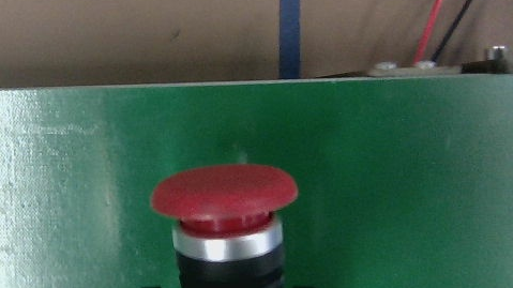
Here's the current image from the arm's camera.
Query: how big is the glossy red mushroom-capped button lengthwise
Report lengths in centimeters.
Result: 4.1 cm
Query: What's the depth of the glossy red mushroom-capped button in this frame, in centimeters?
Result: 13.4 cm
